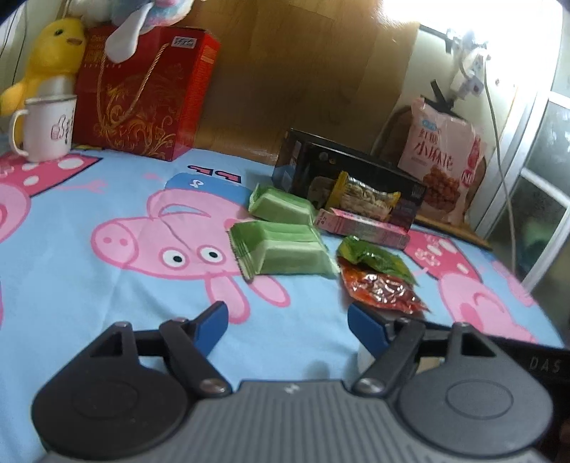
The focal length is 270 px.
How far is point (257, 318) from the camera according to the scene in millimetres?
163

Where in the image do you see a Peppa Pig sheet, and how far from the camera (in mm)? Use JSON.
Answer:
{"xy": [89, 199], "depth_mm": 197}

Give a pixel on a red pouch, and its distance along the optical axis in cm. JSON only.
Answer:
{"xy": [385, 290], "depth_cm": 21.9}

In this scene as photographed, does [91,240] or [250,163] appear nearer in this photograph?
[91,240]

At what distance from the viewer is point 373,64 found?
0.399 meters

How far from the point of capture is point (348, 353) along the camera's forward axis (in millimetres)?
164

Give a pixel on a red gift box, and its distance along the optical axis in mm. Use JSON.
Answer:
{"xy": [143, 93], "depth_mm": 280}

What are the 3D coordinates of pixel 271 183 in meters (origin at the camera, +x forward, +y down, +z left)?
(0.380, -0.089, 0.029)

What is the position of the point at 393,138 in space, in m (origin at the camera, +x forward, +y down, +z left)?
(0.506, -0.227, -0.216)

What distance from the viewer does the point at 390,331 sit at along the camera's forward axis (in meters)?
0.097

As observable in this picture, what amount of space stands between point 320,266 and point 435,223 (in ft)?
1.181

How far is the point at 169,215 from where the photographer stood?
0.223 m

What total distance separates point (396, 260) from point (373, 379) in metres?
0.232

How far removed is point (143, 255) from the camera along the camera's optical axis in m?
0.171

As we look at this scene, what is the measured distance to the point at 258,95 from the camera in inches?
16.54

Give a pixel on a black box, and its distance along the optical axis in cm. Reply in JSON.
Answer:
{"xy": [372, 174], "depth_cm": 31.2}

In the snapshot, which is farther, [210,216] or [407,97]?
[407,97]

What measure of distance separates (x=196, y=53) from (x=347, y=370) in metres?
0.383

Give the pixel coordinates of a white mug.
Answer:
[46,128]

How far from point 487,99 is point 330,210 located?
61.1cm

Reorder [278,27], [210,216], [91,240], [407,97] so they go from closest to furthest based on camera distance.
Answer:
[91,240], [210,216], [278,27], [407,97]

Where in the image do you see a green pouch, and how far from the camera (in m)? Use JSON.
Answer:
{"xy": [378, 258], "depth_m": 0.252}

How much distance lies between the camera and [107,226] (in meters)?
0.179
